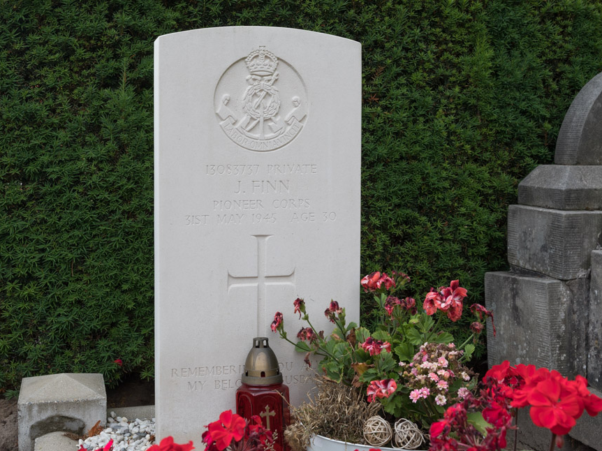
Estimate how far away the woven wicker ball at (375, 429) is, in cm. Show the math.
Opposite edges: (377, 415), (377, 447)
Actual size ≈ 11.2 cm
Size in the image = 447 - 415 = 32 px
Focal length ≈ 650 px
Depth = focal length * actual size / size in the image = 650 * 11.2 / 32 = 227.5 cm
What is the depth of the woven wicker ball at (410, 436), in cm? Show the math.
Opposite edges: (406, 419), (406, 449)
Actual size ≈ 10.8 cm
Size in the image = 449 - 419 = 30 px
Depth = focal length * actual size / size in the image = 650 * 10.8 / 30 = 234.0 cm
